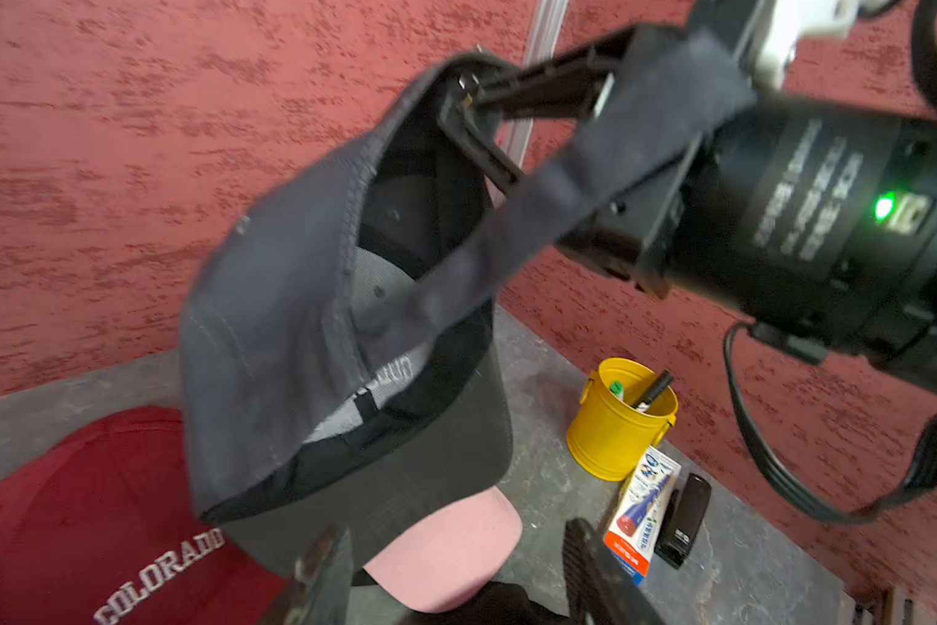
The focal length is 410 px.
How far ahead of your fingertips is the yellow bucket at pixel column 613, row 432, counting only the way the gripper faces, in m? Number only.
0.313
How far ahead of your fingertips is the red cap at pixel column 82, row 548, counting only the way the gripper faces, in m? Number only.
0.109
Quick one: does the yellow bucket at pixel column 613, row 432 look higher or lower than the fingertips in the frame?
higher
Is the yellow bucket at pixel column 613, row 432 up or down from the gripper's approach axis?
down
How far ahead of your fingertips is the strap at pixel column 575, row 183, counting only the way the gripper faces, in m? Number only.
0.039
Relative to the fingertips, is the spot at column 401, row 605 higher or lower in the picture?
lower
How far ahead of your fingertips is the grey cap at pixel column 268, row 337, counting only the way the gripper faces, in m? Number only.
0.120
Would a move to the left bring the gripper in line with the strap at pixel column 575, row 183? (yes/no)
no
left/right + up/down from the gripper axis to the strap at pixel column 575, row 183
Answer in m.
0.028 right; 0.068 up
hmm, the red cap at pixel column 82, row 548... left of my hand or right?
left
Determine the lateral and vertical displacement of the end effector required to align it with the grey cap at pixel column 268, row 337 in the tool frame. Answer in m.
0.097 left; 0.020 down
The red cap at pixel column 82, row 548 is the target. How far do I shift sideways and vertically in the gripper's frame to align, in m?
0.241 left; 0.161 down
